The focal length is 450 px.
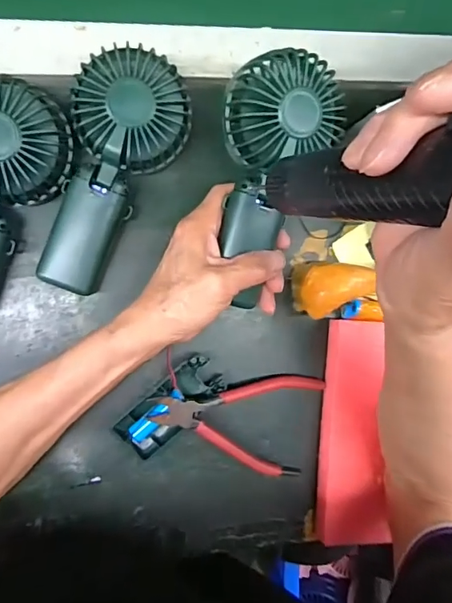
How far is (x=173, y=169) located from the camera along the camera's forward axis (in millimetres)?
376

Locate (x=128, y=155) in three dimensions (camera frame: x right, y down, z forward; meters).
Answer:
(-0.070, -0.105, 0.324)

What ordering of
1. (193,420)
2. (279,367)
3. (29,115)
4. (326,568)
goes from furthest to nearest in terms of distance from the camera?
(326,568)
(279,367)
(193,420)
(29,115)

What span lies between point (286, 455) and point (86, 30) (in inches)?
15.06

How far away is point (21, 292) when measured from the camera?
0.356 meters

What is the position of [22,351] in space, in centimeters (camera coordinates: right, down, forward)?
(-16.3, 4.0, 36.1)

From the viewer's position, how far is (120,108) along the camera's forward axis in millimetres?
316

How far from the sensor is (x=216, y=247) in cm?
32.0

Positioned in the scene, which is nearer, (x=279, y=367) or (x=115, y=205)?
(x=115, y=205)

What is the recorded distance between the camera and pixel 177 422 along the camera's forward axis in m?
0.362

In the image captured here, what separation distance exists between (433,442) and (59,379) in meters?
0.258

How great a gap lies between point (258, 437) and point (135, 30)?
0.349 m

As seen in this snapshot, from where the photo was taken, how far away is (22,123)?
12.10 inches

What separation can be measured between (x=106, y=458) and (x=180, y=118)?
27.6cm

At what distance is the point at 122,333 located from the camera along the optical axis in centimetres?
31.5

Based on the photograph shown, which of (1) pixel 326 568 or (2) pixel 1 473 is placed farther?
(1) pixel 326 568

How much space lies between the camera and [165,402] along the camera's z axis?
36.0cm

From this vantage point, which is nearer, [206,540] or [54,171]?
[54,171]

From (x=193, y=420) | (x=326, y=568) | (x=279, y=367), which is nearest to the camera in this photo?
(x=193, y=420)

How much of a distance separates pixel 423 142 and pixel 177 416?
0.886 feet

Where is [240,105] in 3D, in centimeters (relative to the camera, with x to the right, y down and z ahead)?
(1.0, -13.5, 31.2)

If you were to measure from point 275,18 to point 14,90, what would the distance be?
0.571m

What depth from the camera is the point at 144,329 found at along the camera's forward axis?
0.312 metres
